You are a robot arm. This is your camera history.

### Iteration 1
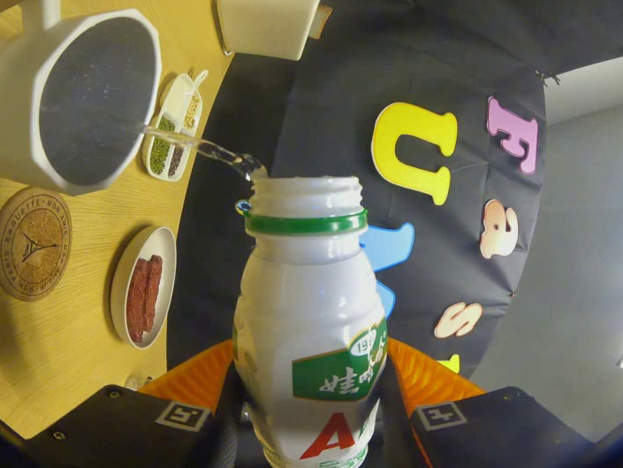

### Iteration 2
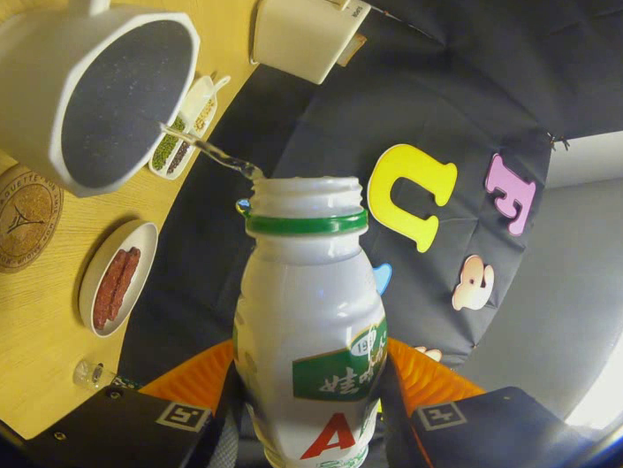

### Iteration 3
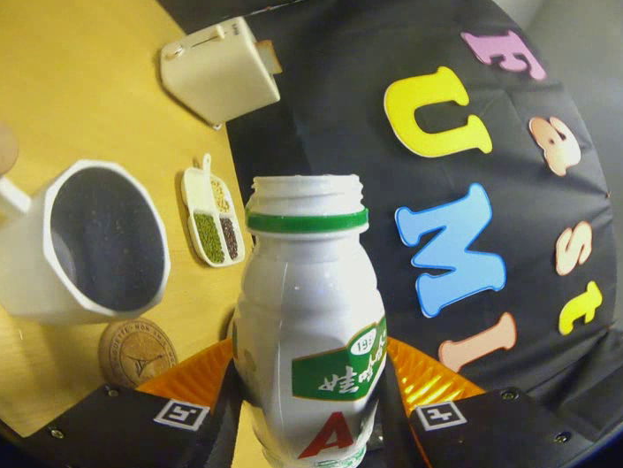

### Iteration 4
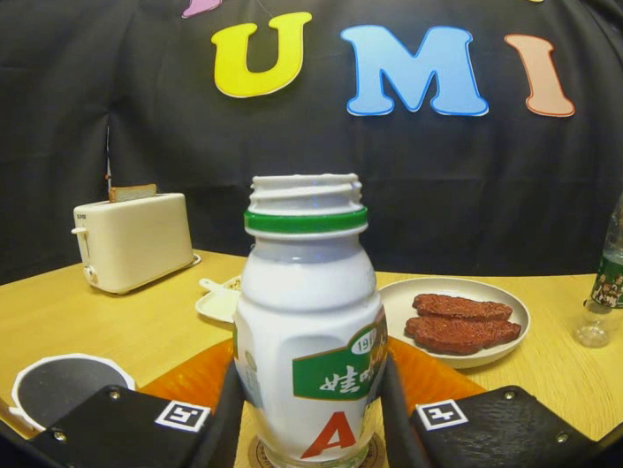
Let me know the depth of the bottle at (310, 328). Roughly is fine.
8 cm
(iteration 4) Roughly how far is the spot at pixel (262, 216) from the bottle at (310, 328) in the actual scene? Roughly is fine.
4 cm
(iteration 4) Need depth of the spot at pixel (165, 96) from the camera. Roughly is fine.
87 cm
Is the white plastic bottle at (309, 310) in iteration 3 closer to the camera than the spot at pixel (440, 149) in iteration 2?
yes
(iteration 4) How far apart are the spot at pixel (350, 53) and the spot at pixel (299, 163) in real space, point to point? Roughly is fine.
37 cm
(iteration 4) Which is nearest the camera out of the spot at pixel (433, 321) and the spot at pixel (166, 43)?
the spot at pixel (433, 321)
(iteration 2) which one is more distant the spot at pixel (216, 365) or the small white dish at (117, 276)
the small white dish at (117, 276)
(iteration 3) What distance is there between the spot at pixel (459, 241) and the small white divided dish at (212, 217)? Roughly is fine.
66 cm
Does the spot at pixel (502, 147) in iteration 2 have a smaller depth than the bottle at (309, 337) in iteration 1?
no
